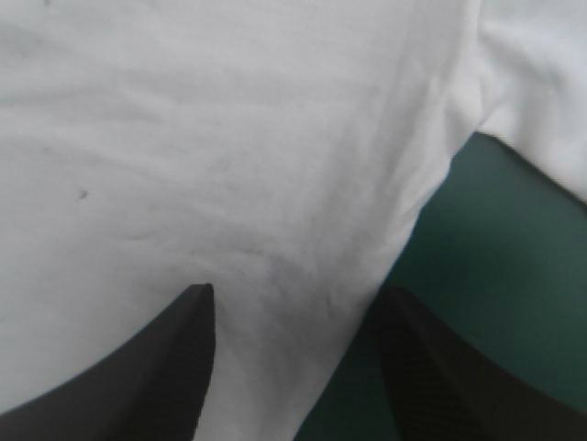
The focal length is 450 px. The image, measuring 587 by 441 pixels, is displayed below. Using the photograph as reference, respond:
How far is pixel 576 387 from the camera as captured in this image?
12.9 centimetres

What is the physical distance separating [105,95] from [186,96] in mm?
25

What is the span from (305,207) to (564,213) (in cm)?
6.9

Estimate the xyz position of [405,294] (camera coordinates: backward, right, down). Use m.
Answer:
(-0.113, 0.028, 0.024)

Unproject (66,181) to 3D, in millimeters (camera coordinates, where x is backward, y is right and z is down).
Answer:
(-141, -70, -5)

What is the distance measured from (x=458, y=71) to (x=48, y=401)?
0.375ft

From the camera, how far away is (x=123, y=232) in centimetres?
14.0

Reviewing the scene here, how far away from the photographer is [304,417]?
142 mm

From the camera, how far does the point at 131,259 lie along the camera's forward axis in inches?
5.57

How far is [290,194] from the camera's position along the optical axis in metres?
0.132

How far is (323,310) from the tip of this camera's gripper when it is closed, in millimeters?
16

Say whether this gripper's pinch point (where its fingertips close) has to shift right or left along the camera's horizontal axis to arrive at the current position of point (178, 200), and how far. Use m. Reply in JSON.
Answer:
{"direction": "left", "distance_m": 0.036}

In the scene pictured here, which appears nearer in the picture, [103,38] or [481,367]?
[481,367]

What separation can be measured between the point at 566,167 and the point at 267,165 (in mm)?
80

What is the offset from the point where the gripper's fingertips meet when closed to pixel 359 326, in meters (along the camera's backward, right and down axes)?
(-0.013, 0.019, 0.006)

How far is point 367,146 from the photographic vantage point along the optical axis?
12.7cm

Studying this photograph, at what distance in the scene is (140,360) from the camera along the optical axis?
0.082m

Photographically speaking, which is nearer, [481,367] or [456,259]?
[481,367]

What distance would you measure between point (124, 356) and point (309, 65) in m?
0.086

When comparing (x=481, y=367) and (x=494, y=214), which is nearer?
(x=481, y=367)

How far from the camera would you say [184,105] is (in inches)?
5.21

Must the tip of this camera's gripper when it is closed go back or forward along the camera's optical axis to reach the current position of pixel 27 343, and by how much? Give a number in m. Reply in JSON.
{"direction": "forward", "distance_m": 0.029}

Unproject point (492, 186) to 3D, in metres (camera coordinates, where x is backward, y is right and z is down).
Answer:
(-0.124, 0.054, -0.003)

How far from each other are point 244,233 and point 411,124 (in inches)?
2.25

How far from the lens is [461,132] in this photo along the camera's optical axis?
4.83 inches
